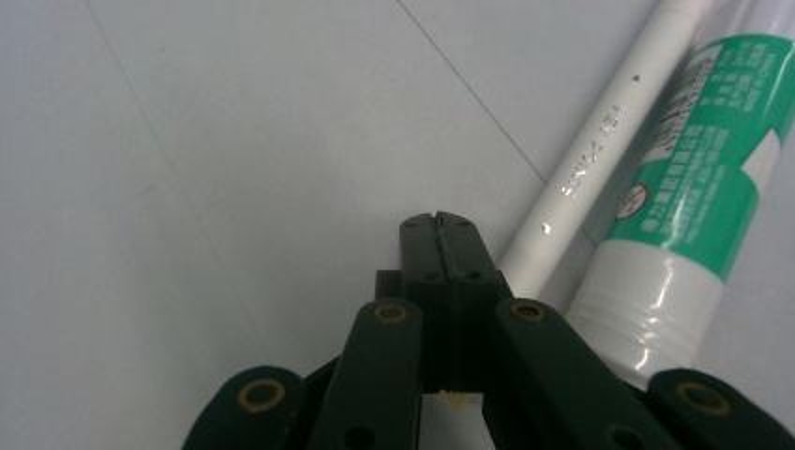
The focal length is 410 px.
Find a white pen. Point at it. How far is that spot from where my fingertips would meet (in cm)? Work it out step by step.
Where the fingertips would meet: pixel (429, 248), depth ≈ 11.2 cm
White pen: pixel (554, 222), depth ≈ 11.3 cm
Forward = object depth - fingertip depth = 11.3 - 11.2 = 0.1 cm
Right of the fingertips ≈ 3.5 cm
Down from the fingertips ≈ -0.7 cm
Total distance = √(forward² + right² + down²) = √(0.1² + 3.5² + (-0.7)²) = 3.6 cm
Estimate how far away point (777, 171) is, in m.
0.108
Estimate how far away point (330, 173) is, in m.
0.125
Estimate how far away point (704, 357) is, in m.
0.101
